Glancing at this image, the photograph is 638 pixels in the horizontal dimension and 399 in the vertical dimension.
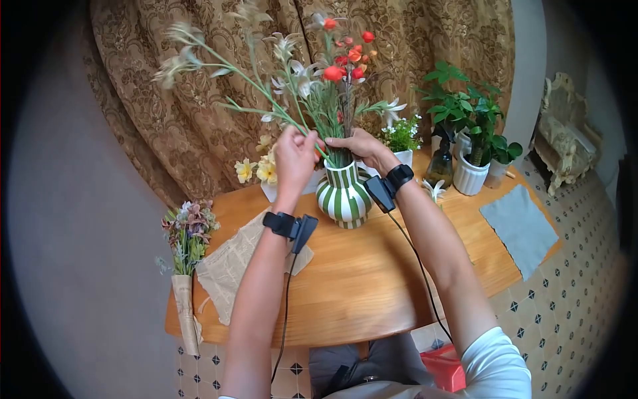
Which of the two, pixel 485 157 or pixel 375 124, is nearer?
pixel 485 157

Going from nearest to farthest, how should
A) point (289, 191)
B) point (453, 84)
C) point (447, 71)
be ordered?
point (289, 191), point (447, 71), point (453, 84)

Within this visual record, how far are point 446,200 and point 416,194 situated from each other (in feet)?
1.013

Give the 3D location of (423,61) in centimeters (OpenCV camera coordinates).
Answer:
(47.7, -67.3, 68.2)

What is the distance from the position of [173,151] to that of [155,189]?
0.291 meters

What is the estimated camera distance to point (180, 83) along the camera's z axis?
606 mm

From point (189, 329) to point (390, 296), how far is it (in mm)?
559

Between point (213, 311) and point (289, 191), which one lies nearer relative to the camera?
point (289, 191)

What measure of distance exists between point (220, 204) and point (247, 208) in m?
0.131

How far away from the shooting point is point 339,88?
1.288ft

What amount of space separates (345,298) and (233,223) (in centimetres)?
48.4

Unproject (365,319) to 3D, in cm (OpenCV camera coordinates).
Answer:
(10.0, 25.0, 39.6)

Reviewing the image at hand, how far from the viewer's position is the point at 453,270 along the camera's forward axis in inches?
10.23

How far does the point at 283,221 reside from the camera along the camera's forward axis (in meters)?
0.322

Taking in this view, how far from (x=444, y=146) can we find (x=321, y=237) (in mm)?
434

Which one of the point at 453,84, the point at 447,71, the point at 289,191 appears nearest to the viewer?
the point at 289,191

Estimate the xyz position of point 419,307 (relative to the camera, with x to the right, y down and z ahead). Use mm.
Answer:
(227, 231, 385)

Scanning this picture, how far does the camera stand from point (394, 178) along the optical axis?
13.57 inches

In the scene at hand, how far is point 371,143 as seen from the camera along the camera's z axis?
373 millimetres

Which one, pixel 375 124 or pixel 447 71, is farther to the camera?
pixel 375 124

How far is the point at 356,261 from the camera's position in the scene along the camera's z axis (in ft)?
1.630

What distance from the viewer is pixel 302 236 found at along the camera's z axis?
35.1 centimetres

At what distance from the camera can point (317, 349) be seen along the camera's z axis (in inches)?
21.89
